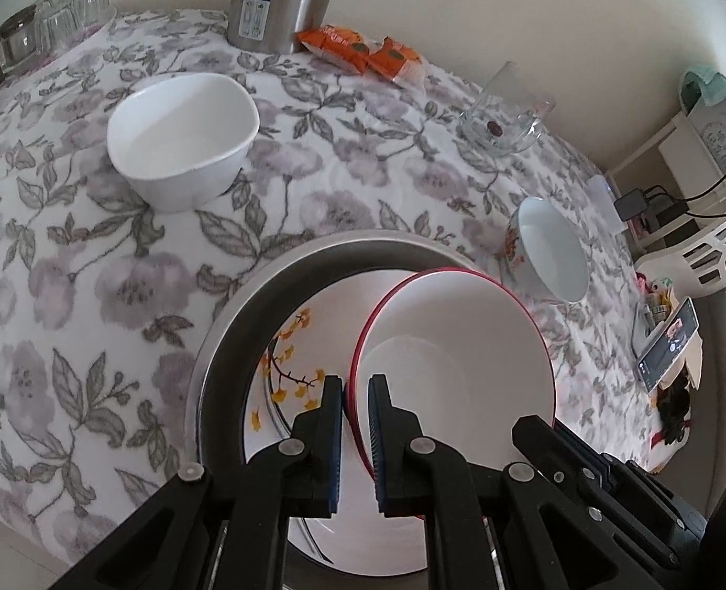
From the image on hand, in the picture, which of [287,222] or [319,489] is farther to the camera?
[287,222]

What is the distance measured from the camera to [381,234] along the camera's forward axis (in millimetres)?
188

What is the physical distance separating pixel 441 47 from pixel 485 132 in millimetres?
228

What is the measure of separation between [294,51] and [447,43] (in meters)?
0.268

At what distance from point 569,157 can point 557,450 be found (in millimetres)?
589

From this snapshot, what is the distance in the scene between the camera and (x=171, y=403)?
0.561ft

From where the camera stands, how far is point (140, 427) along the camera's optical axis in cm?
15.8

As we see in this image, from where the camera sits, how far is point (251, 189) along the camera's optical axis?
240 millimetres

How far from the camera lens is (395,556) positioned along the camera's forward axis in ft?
0.434

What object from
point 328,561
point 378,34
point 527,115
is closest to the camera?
point 328,561

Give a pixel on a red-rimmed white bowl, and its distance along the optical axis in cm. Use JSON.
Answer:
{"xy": [458, 356], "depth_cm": 17.4}

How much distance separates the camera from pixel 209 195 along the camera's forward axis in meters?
0.215

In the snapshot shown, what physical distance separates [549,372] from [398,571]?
0.447 ft

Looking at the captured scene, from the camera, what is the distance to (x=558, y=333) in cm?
30.4

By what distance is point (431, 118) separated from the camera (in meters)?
0.347

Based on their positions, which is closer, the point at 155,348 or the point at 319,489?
the point at 319,489

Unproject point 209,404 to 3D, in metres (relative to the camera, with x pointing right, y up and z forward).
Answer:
(-0.068, -0.049, 0.126)

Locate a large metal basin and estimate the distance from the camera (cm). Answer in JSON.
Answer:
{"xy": [269, 309], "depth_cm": 15.2}

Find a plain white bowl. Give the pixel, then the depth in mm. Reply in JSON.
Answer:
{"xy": [183, 141], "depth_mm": 230}

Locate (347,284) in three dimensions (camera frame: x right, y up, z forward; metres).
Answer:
(-0.008, 0.006, 0.173)

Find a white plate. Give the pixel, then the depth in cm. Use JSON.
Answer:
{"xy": [295, 377], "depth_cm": 16.6}
